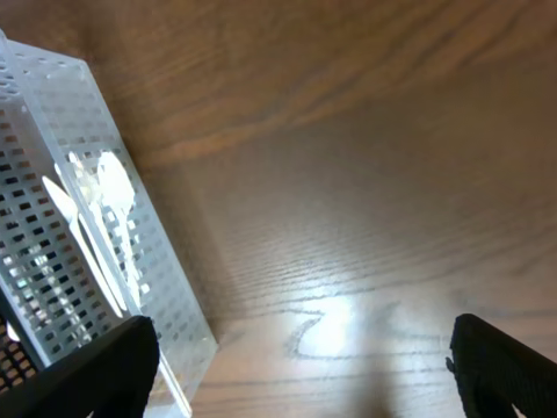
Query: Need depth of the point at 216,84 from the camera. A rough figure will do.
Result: Approximately 33 cm
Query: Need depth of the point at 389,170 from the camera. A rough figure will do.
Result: Approximately 31 cm
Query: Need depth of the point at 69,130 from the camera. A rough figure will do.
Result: Approximately 31 cm
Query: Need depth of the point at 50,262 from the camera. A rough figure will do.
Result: Approximately 38 cm
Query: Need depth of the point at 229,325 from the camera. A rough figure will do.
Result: Approximately 39 cm
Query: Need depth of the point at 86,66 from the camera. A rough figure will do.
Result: Approximately 36 cm
